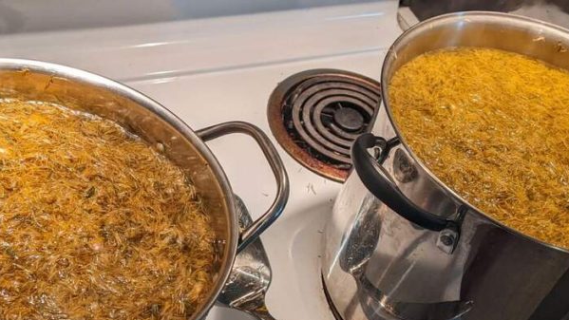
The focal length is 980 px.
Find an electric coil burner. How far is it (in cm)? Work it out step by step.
Pixel: (322, 118)
Endpoints: (293, 157), (356, 74)
Size in pixels = √((356 − 293)² + (157 − 74)²) = 104 px
Real size ≈ 10.1 cm
Depth = focal length × real size ÷ size in pixels = 980 × 10.1 ÷ 104 = 95.2 cm
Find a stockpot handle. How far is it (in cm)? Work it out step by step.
Pixel: (273, 164)
Endpoints: (238, 121), (272, 222)
Size in pixels = √((272 − 238)² + (222 − 121)²) = 107 px
Real size ≈ 7.2 cm
Depth = focal length × real size ÷ size in pixels = 980 × 7.2 ÷ 107 = 65.9 cm
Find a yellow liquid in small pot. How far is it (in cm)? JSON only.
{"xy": [540, 151], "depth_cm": 80.5}
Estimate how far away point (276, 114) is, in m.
0.932
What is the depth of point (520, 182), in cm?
77.1
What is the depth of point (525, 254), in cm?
67.3
